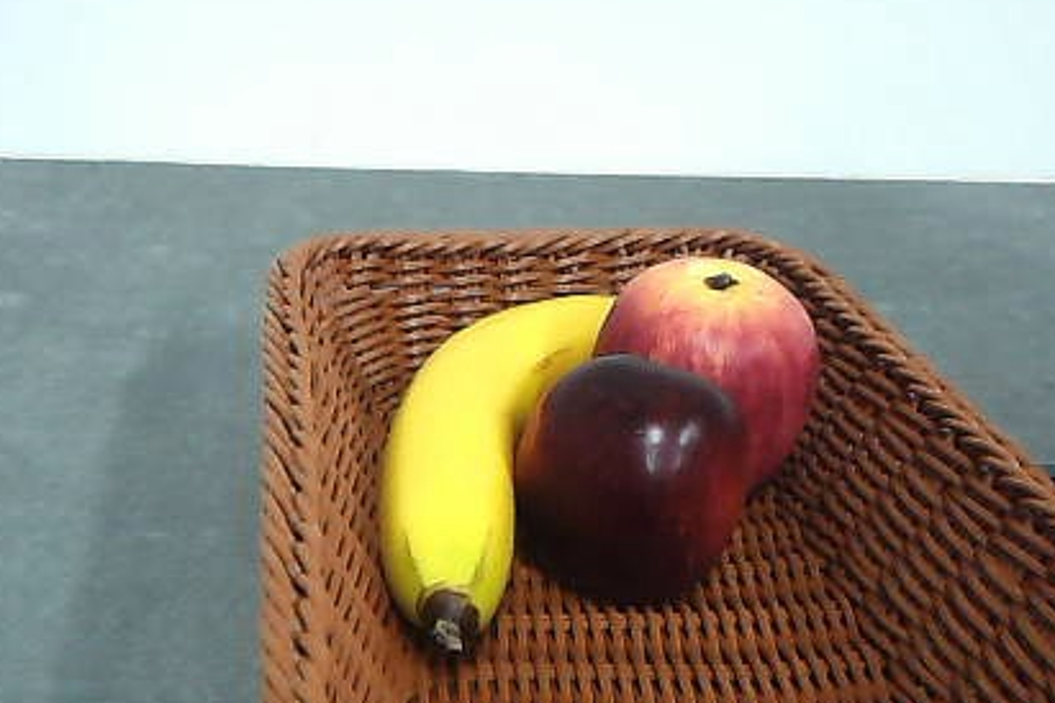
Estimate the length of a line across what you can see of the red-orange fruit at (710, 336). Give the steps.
Physical size ~ 6.7 cm
Edge pixels: (642, 274), (805, 423)
Apparent size = sqrt((805 - 642)**2 + (423 - 274)**2) = 221 px
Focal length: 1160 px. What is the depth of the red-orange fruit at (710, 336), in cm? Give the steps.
Depth = focal length * physical size / apparent size = 1160 * 6.7 / 221 = 35.2 cm
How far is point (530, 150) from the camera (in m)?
0.71
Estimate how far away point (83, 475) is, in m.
0.40
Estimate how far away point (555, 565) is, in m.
0.33
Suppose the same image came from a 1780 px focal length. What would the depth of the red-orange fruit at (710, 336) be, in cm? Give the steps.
Depth = focal length * physical size / apparent size = 1780 * 6.7 / 221 = 54.0 cm
